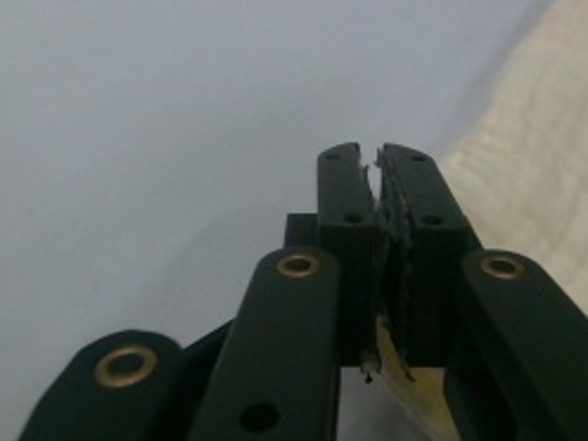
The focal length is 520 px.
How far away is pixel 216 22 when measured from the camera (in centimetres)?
16.9

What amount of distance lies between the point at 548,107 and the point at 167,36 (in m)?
0.121

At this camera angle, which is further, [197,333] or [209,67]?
[209,67]

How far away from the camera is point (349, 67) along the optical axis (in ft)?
0.515

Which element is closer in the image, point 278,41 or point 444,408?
point 444,408

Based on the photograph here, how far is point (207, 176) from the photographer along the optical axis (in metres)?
0.140

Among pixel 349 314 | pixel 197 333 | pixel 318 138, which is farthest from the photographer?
pixel 318 138

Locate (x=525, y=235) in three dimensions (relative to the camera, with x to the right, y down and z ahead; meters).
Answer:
(0.058, 0.004, 0.126)

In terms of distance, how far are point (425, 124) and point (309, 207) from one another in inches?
1.70

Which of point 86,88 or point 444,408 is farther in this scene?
point 86,88

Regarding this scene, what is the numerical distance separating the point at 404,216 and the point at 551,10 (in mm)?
126

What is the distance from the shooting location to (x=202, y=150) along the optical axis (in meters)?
0.144

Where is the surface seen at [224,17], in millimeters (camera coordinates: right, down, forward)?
(-23, -67, 171)

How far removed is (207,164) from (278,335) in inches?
3.38

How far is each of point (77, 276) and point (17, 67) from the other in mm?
77

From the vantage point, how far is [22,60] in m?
0.164

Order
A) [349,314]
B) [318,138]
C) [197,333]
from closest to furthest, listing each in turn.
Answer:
[349,314] → [197,333] → [318,138]

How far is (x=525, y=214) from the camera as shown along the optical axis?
129mm

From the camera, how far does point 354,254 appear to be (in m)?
0.084

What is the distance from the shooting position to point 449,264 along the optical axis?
0.081 metres

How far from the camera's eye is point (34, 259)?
0.426ft

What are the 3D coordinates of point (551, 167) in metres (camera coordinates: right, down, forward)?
(0.071, -0.015, 0.135)
